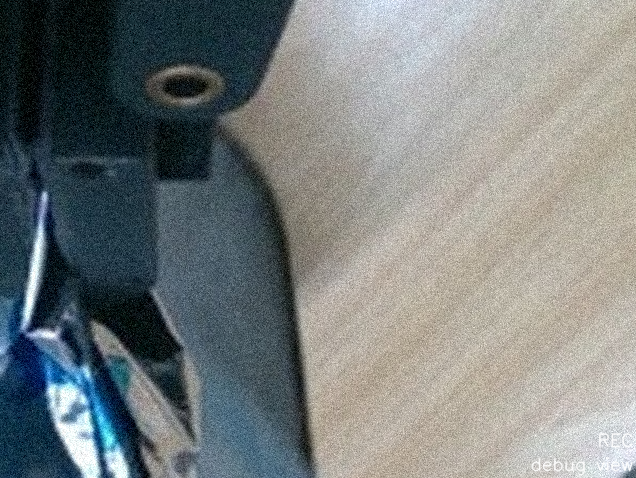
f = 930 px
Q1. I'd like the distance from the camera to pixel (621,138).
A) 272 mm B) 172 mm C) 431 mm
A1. C)

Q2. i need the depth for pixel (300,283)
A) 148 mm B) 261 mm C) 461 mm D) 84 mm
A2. C)

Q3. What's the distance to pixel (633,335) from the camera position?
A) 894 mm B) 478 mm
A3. B)

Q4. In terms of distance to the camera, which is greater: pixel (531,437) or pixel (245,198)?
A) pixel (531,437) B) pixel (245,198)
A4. A)

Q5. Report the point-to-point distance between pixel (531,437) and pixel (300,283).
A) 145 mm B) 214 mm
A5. A)

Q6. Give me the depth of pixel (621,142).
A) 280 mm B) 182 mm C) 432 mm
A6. C)

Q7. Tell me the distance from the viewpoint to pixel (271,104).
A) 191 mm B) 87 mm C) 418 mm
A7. C)

